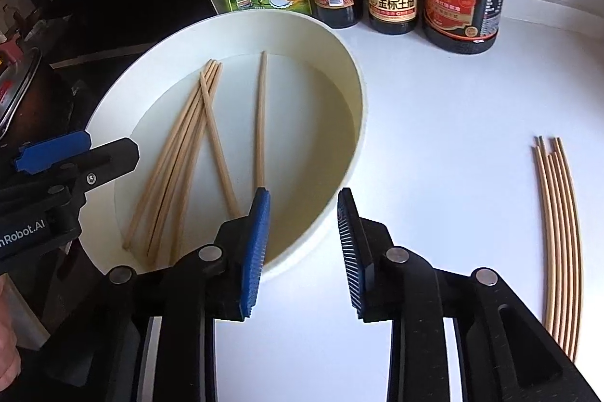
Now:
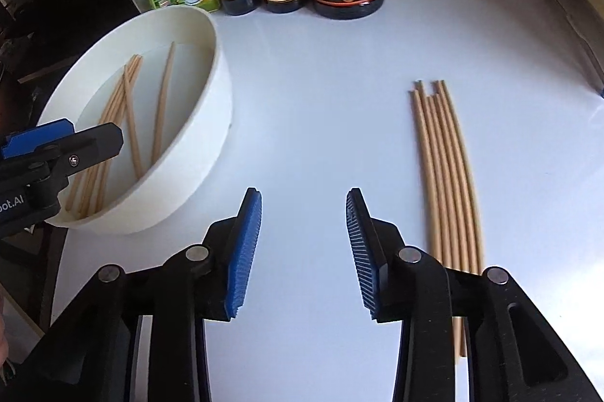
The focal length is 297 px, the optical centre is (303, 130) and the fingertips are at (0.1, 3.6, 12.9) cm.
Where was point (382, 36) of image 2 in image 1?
[494, 77]
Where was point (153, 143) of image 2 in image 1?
[253, 168]
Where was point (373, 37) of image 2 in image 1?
[485, 77]
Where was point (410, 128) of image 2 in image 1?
[533, 184]
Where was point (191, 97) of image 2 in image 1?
[297, 119]
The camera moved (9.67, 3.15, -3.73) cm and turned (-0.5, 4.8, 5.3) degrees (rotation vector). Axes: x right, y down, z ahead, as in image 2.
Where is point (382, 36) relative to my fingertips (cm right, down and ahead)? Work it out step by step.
Same point in image 1: (494, 77)
Lens distortion: too large to triangulate
Estimated depth ≈ 33.1 cm
Right of the camera ≈ 9.5 cm
Down from the camera ≈ -11.2 cm
Offset = (right, down, depth) − fingertips = (9.5, -11.2, 33.1) − (0.1, 3.6, 12.9) = (9.4, -14.8, 20.2) cm
Between the fingers? no
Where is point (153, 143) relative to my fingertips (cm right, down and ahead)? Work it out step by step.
Same point in image 1: (253, 168)
Lens distortion: too large to triangulate
Estimated depth ≈ 28.2 cm
Right of the camera ≈ -15.6 cm
Down from the camera ≈ 1.3 cm
Offset = (right, down, depth) − fingertips = (-15.6, 1.3, 28.2) − (0.1, 3.6, 12.9) = (-15.7, -2.3, 15.3) cm
Between the fingers? no
